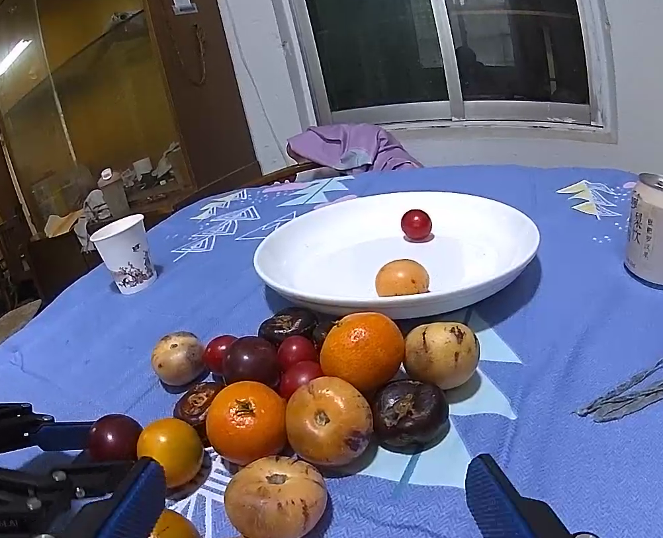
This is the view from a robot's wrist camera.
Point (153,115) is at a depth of 1.27 m.
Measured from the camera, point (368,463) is 0.19 m away.
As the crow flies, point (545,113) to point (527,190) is 1.03 m.
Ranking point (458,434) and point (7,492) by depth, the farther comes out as point (458,434).
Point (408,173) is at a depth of 0.66 m.
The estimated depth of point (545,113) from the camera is 1.28 m.
